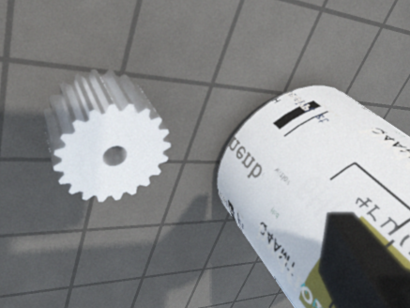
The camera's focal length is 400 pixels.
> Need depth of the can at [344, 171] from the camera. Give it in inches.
5.1 in.
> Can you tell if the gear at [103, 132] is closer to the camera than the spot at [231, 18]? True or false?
True.
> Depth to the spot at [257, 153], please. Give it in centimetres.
15.1 cm.
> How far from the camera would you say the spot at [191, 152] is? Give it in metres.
0.165 m.
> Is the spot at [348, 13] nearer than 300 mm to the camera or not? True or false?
True.
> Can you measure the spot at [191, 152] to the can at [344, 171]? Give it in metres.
0.061 m.
